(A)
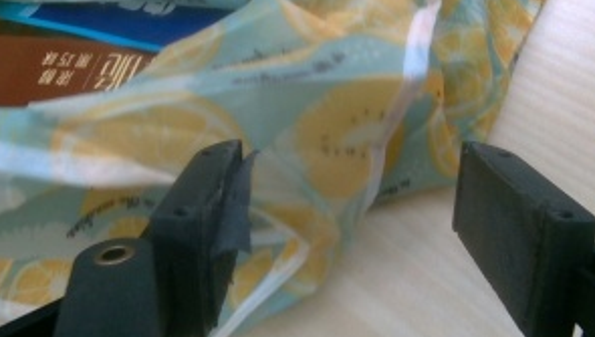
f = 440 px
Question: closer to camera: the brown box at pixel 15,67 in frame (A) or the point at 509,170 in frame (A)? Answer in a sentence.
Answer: Between the brown box at pixel 15,67 in frame (A) and the point at 509,170 in frame (A), the one that comes first in depth is the point at 509,170 in frame (A).

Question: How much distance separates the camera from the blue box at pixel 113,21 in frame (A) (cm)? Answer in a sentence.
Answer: The blue box at pixel 113,21 in frame (A) is at a depth of 21.9 cm.

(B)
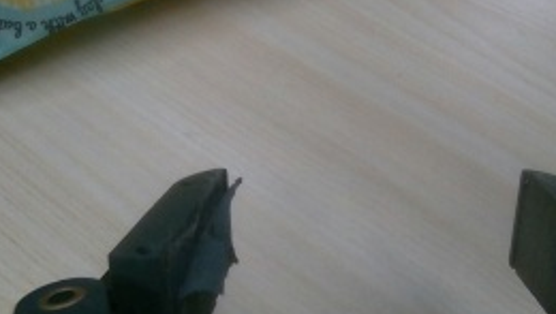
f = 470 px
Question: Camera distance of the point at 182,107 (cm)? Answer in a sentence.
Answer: The range from the camera to the point at 182,107 is 16.9 cm.

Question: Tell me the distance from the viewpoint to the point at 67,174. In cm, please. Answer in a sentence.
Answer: The point at 67,174 lies at roughly 15.9 cm from the camera.

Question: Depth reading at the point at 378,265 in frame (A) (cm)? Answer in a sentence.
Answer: Seen from the camera, the point at 378,265 in frame (A) lies at a depth of 19.8 cm.

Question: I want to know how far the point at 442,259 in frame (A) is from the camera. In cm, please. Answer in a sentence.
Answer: The point at 442,259 in frame (A) is at a depth of 19.6 cm.

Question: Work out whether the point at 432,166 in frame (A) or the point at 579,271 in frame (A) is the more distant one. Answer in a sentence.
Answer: Comparing how far the point at 432,166 in frame (A) and the point at 579,271 in frame (A) are from the camera, the farther is the point at 432,166 in frame (A).

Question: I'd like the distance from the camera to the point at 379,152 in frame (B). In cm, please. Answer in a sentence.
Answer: The point at 379,152 in frame (B) sits 15.5 cm from the camera.

